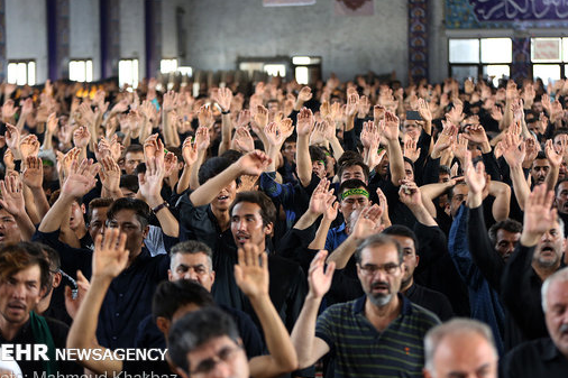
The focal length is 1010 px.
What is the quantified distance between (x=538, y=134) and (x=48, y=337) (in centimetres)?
818

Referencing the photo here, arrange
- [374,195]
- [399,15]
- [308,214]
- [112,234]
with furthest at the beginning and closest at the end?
1. [399,15]
2. [374,195]
3. [308,214]
4. [112,234]

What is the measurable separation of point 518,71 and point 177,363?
24226 millimetres

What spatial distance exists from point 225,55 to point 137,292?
2468 cm

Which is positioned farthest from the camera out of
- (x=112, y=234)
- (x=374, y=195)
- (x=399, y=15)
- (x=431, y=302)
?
(x=399, y=15)

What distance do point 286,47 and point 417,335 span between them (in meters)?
25.0

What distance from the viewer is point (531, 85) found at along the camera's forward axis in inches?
611

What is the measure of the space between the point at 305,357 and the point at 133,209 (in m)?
1.63

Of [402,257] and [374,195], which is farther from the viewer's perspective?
[374,195]

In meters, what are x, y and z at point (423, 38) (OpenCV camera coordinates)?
(3.77, -4.06, 27.25)

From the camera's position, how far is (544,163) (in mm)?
7762

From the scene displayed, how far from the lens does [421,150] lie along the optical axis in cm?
916

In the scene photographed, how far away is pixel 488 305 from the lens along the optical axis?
520 cm

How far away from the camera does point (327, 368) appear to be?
4.40 meters

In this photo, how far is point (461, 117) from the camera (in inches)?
490

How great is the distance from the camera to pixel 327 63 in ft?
92.9

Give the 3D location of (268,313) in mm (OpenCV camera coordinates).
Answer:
(-52, 431, 3516)

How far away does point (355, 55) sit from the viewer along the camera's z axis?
28024mm

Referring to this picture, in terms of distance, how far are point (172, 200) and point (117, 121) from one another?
655cm

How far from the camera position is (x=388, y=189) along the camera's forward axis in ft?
23.2

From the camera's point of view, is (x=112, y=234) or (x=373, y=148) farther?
(x=373, y=148)

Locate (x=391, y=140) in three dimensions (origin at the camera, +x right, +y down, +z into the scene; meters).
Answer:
(0.78, -0.35, 7.34)

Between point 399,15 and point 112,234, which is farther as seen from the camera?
point 399,15
